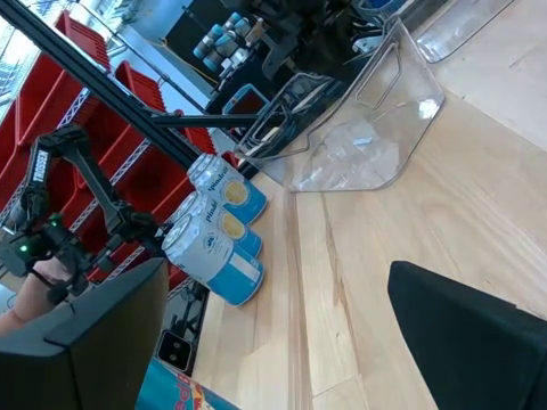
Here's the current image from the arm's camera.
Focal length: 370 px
Depth-wise, of the point at x=150, y=84 and the point at x=246, y=377, the nearer is the point at x=246, y=377.
The estimated depth of the point at x=538, y=186 from the camera is 26.6 centimetres.
In camera coordinates, the point at x=351, y=280 has a depth of 34.2 centimetres.
The distance between the lens and the point at x=122, y=305 is 7.4 centimetres.
